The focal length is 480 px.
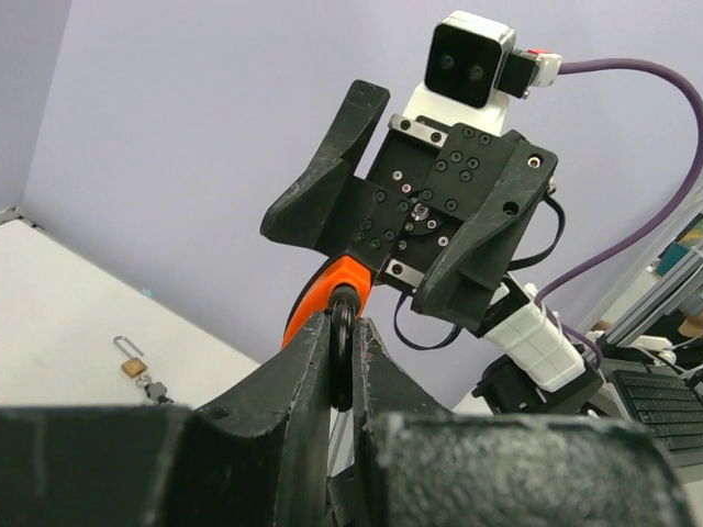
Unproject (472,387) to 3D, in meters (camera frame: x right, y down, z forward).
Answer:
(0.234, 0.238, 0.909)

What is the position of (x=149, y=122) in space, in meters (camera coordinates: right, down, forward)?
(-0.345, -0.242, 0.820)

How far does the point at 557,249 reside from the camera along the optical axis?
0.81m

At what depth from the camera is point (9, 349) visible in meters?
0.68

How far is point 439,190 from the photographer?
0.26 meters

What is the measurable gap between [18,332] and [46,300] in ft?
0.27

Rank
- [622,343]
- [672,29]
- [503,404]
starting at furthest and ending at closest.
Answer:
[622,343], [672,29], [503,404]

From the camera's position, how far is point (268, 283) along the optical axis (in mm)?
901

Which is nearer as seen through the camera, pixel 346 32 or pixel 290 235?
pixel 290 235

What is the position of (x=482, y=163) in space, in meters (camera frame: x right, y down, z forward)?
(0.072, -0.055, 0.259)

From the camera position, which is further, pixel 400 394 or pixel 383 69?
pixel 383 69

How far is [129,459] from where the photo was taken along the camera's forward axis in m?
0.03

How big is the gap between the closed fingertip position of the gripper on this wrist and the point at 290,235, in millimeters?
92

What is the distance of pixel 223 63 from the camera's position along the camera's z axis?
760 mm

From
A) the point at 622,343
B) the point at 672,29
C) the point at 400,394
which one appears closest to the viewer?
the point at 400,394

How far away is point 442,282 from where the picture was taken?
7.86 inches

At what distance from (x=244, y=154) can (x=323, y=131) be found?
0.473 ft

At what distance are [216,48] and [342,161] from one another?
0.62 meters

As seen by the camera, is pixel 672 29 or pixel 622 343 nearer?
pixel 672 29

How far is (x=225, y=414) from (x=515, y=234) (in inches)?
8.04

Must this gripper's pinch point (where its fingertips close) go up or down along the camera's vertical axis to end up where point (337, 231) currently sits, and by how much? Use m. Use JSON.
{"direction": "up", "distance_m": 0.037}

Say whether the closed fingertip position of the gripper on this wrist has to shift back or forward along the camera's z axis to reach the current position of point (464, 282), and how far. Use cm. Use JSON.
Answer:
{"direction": "forward", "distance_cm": 9.3}

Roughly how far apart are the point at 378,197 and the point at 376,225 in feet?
0.05

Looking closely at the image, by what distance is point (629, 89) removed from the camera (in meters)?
0.70

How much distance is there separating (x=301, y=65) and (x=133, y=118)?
1.027ft

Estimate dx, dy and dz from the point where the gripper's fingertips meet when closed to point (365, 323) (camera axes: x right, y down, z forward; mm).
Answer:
(6, -2, -17)

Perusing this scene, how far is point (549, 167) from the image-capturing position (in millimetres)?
238
